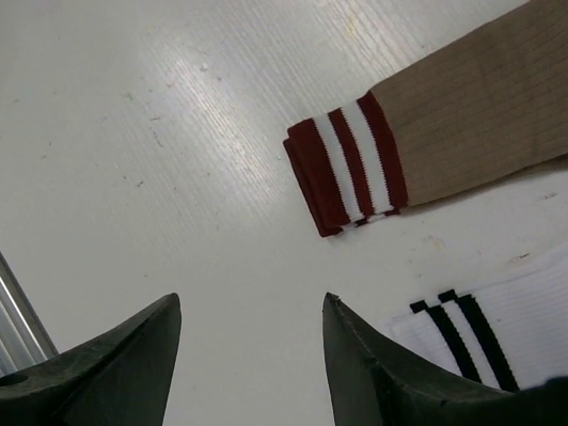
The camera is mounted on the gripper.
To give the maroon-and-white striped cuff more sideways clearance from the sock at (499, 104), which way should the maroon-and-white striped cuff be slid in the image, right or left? left
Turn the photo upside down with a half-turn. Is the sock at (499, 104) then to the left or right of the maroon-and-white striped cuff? left
